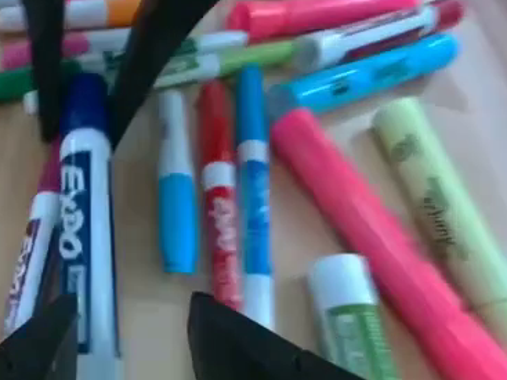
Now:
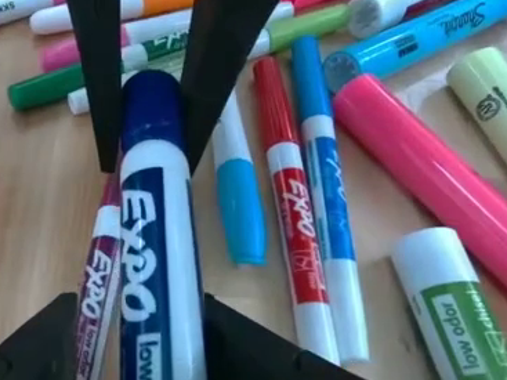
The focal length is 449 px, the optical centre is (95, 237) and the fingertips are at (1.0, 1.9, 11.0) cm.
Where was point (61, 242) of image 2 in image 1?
[4, 237]
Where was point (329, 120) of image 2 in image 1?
[263, 145]
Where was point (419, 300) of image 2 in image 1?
[324, 317]
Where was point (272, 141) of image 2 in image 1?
[209, 160]
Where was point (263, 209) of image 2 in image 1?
[195, 223]
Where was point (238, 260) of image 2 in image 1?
[169, 269]
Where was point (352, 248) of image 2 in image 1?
[269, 265]
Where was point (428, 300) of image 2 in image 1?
[333, 318]
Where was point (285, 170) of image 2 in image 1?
[216, 188]
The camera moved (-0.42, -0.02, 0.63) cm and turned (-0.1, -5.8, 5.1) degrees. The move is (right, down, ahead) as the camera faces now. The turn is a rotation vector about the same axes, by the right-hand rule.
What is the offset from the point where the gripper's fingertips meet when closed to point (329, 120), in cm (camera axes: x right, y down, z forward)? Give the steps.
Same point in image 1: (263, 145)
Lens distortion: small
With the camera's turn undone = (263, 145) rotated by (0.1, 5.8, -5.1) degrees = (308, 123)
Disparity in x = 308 - 329 = -21 px
Pixels from centre = 308 - 95 = 213 px
Depth = (focal length * move right - pixels from centre * move ahead) / disparity = (449 * (-0.42) - 213 * 0.63) / (-21) = (-188.58 - 134.19) / (-21) = -322.77 / (-21) = 15.4 cm
Right of the camera = (x - centre x) * depth / focal length = (329 - 95) * 15.4 / 449 = 8.0 cm
Down from the camera = (y - centre y) * depth / focal length = (120 - 237) * 15.4 / 449 = -4.0 cm
From the fingertips = (right, down, depth) - fingertips = (8.0, -4.0, 15.4) - (1.0, 1.9, 11.0) = (7.0, -5.9, 4.4) cm
Is that point where the fingertips would close? no
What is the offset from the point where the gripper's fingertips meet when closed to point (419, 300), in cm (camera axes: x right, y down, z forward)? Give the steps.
Same point in image 1: (324, 317)
Lens distortion: small
With the camera's turn undone = (324, 317) rotated by (0.1, 5.8, -5.1) degrees = (391, 297)
Disparity in x = 391 - 419 = -28 px
Pixels from centre = 391 - 95 = 296 px
Depth = (focal length * move right - pixels from centre * move ahead) / disparity = (449 * (-0.42) - 296 * 0.63) / (-28) = (-188.58 - 186.48) / (-28) = -375.06 / (-28) = 13.4 cm
Right of the camera = (x - centre x) * depth / focal length = (419 - 95) * 13.4 / 449 = 9.7 cm
Down from the camera = (y - centre y) * depth / focal length = (300 - 237) * 13.4 / 449 = 1.9 cm
From the fingertips = (right, down, depth) - fingertips = (9.7, 1.9, 13.4) - (1.0, 1.9, 11.0) = (8.7, 0.0, 2.4) cm
Is that point where the fingertips would close? no
